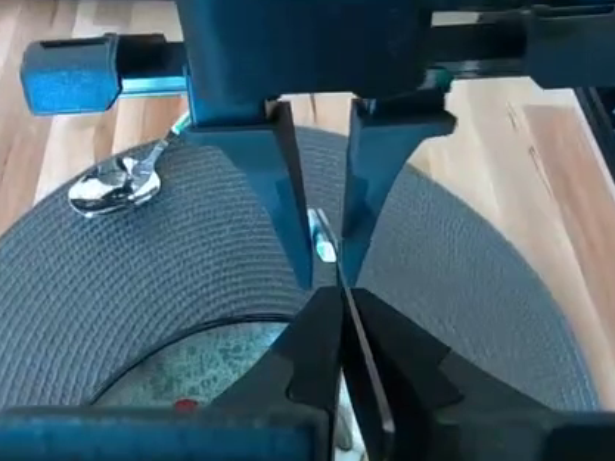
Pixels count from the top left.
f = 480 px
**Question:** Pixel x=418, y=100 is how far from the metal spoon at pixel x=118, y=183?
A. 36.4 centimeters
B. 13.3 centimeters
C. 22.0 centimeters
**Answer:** C

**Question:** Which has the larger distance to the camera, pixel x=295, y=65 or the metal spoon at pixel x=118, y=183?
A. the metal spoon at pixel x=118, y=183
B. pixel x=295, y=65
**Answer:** A

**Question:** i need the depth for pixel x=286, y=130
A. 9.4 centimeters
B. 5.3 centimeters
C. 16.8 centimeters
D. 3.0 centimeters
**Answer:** C

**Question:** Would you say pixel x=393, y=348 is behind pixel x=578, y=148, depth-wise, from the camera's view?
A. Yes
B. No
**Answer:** B

